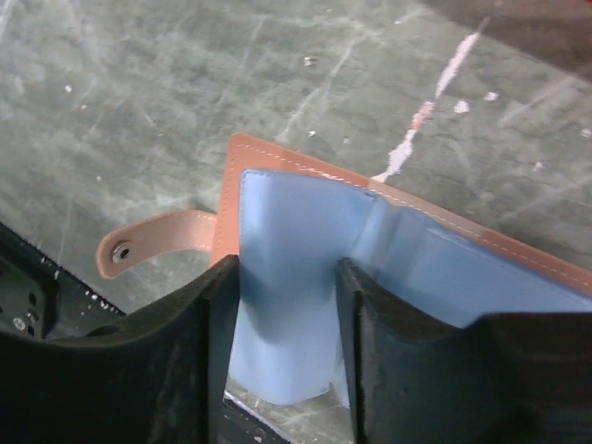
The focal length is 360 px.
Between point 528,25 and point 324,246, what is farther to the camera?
point 324,246

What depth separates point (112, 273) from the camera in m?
0.147

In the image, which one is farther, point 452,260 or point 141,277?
point 141,277

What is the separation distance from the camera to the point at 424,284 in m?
0.130

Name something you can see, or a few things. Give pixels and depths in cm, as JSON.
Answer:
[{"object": "card holder", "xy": [305, 231], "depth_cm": 13.0}]

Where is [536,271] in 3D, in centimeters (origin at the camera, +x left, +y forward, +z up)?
(-8.1, 12.4, -1.8)

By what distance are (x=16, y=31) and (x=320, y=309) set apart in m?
0.192

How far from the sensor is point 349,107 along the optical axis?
0.129 m

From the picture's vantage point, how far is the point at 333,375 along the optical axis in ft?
0.537

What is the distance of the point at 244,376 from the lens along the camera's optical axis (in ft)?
0.518

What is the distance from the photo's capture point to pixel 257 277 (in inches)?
5.34

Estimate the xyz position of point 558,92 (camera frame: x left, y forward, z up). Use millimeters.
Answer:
(-75, 106, 37)

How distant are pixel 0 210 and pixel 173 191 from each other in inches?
5.79

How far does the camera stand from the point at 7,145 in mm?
206

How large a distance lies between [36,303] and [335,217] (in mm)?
225

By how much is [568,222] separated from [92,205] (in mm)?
218

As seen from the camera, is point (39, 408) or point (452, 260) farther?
point (452, 260)

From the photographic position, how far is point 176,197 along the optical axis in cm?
17.4
